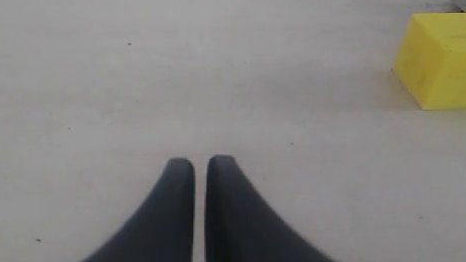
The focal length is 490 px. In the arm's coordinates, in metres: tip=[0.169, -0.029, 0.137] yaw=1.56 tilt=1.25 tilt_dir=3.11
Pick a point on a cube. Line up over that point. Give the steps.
Cube: at (451, 58)
Where the gripper would land: below the image
Gap right in the image ~ 0.201 m
Gap up in the image ~ 0.242 m
Image right, in the arm's axes = (cos(yaw), sin(yaw)) = (cos(1.56), sin(1.56)) = (0.011, 1.000)
Image up, in the arm's axes = (-sin(yaw), cos(yaw)) = (-1.000, 0.011)
Move = gap right * image right + gap up * image up = 0.201 * (0.011, 1.000) + 0.242 * (-1.000, 0.011) = (-0.240, 0.204) m
New position = tip + move = (0.169, -0.029) + (-0.240, 0.204) = (-0.071, 0.175) m
Distance to move = sqrt((-0.240)**2 + 0.204**2) = 0.315 m
Lined up already (within 0.02 m)? 0.315 >= 0.02, so no
